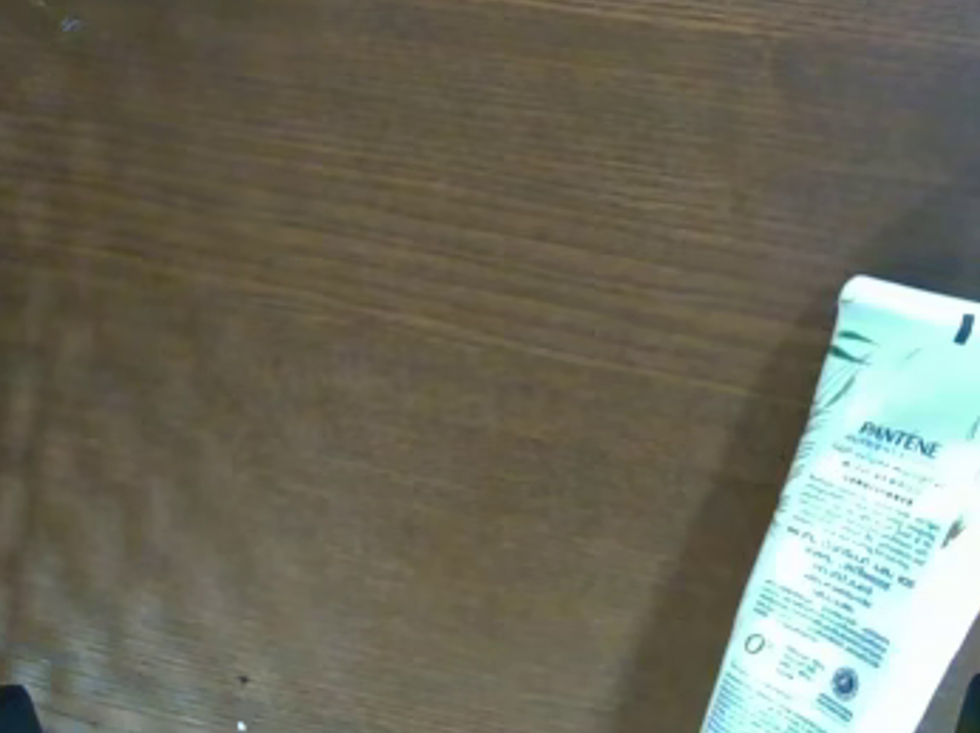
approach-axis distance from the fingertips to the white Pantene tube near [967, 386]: 14 cm.
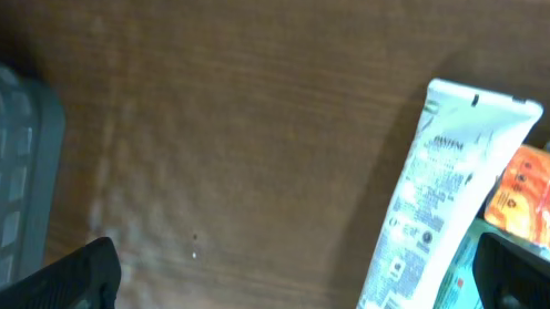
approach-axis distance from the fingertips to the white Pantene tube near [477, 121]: 14 cm.
